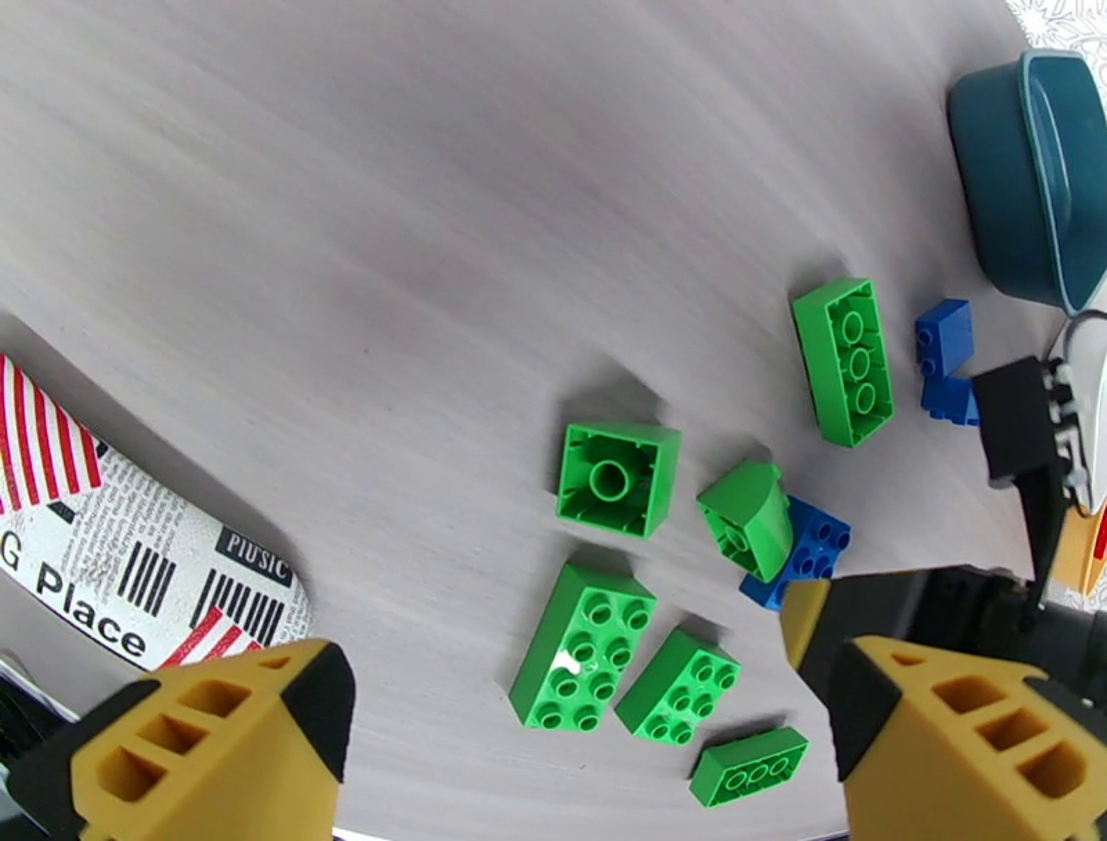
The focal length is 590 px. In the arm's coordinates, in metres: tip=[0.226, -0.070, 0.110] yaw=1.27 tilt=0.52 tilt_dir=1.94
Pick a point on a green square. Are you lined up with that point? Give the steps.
Green square: at (616, 465)
Spot straight below the gripper: (443, 509)
Offset right in the image ≈ 0.057 m
Offset up in the image ≈ 0.012 m
Image right, in the arm's axes = (cos(yaw), sin(yaw)) = (cos(1.27), sin(1.27)) = (0.296, 0.955)
Image up, in the arm's axes = (-sin(yaw), cos(yaw)) = (-0.955, 0.296)
Move = offset right · image right + offset up · image up = 0.057 · (0.296, 0.955) + 0.012 · (-0.955, 0.296) = (0.005, 0.058) m
Target = tip + move = (0.226, -0.070) + (0.005, 0.058) = (0.231, -0.012) m
Length of the move = √(0.005² + 0.058²) = 0.058 m
Lined up (within 0.02 m)? 0.058 ≥ 0.02, so no
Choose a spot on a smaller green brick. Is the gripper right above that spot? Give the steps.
Smaller green brick: at (739, 769)
Spot straight below the gripper: (443, 509)
Offset right in the image ≈ 0.135 m
Offset up in the image ≈ -0.163 m
Image right, in the arm's axes = (cos(yaw), sin(yaw)) = (cos(1.27), sin(1.27)) = (0.296, 0.955)
Image up, in the arm's axes = (-sin(yaw), cos(yaw)) = (-0.955, 0.296)
Move = offset right · image right + offset up · image up = 0.135 · (0.296, 0.955) + (-0.163) · (-0.955, 0.296) = (0.196, 0.081) m
Target = tip + move = (0.226, -0.070) + (0.196, 0.081) = (0.422, 0.011) m
Length of the move = √(0.196² + 0.081²) = 0.212 m
Lined up (within 0.02 m)? 0.212 ≥ 0.02, so no
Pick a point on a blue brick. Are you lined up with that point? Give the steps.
Blue brick: at (943, 328)
Spot straight below the gripper: (443, 509)
Offset right in the image ≈ 0.240 m
Offset up in the image ≈ 0.064 m
Image right, in the arm's axes = (cos(yaw), sin(yaw)) = (cos(1.27), sin(1.27)) = (0.296, 0.955)
Image up, in the arm's axes = (-sin(yaw), cos(yaw)) = (-0.955, 0.296)
Move = offset right · image right + offset up · image up = 0.240 · (0.296, 0.955) + 0.064 · (-0.955, 0.296) = (0.010, 0.248) m
Target = tip + move = (0.226, -0.070) + (0.010, 0.248) = (0.236, 0.178) m
Length of the move = √(0.010² + 0.248²) = 0.248 m
Lined up (within 0.02 m)? 0.248 ≥ 0.02, so no
